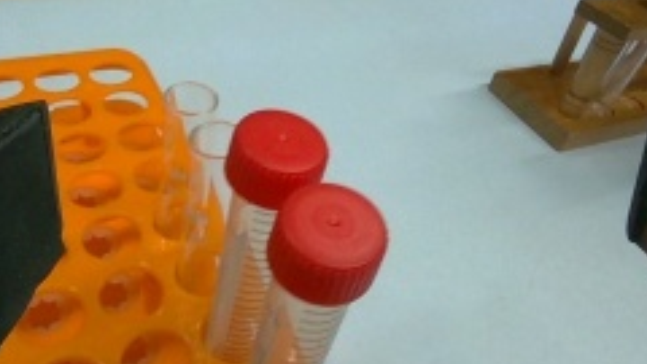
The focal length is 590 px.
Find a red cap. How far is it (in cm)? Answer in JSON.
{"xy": [330, 230], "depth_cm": 10.2}
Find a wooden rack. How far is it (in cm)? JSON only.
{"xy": [589, 106], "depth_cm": 36.4}
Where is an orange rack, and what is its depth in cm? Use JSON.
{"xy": [101, 362], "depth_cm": 15.1}
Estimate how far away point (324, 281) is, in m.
0.10
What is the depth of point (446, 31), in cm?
45.7
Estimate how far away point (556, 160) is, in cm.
34.2
